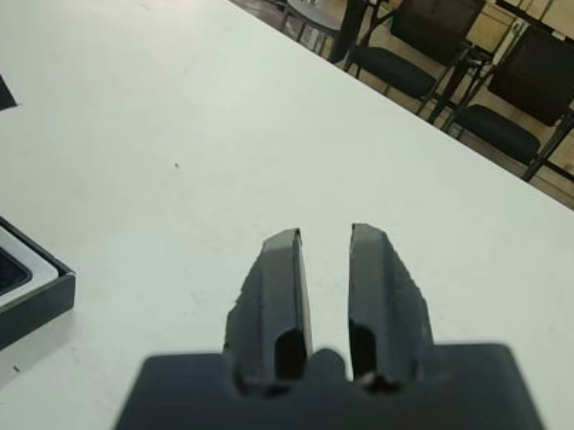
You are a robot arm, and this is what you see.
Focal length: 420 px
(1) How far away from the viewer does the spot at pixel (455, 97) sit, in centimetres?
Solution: ~263.5 centimetres.
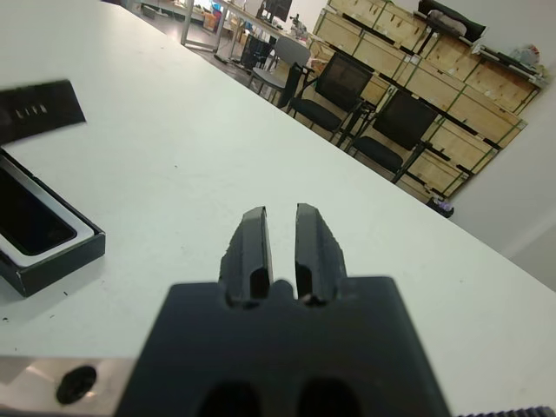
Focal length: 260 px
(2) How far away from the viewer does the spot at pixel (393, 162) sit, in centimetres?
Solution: ~230.4 centimetres.
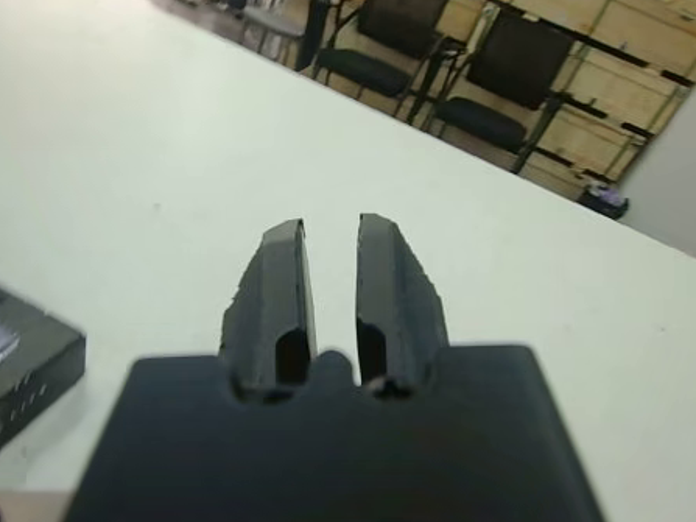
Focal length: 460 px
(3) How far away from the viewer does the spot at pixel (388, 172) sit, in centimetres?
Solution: ~48.3 centimetres.
